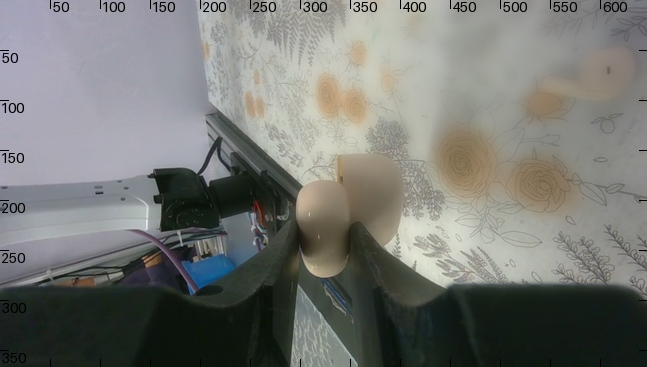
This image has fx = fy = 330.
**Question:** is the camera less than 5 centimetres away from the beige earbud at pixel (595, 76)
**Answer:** no

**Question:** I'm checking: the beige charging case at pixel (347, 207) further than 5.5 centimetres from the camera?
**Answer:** yes

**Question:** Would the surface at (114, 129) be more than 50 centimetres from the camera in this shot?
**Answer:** yes

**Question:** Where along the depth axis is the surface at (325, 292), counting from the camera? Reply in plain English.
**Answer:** I'd estimate 38.2 centimetres.

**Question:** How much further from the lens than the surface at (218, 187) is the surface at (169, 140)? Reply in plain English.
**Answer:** Depth difference is 22.8 centimetres.

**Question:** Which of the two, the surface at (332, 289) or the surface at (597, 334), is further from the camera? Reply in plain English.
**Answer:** The surface at (332, 289), I'd say.

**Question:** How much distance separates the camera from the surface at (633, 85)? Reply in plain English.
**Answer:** 11.9 centimetres.

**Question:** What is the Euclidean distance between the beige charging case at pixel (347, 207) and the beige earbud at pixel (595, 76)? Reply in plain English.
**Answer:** It comes to 10.2 centimetres.

